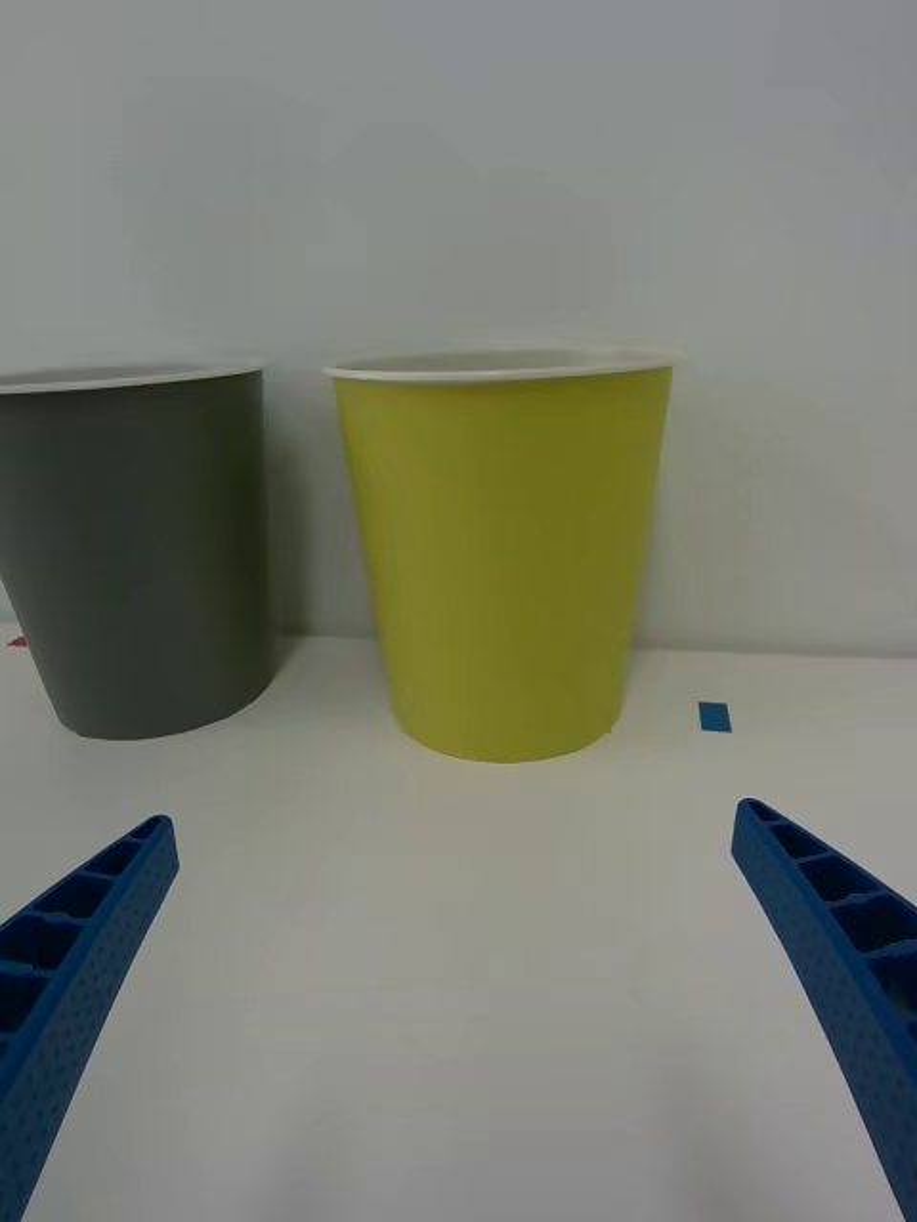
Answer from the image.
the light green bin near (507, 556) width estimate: 17 cm.
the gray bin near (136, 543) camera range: 45 cm.
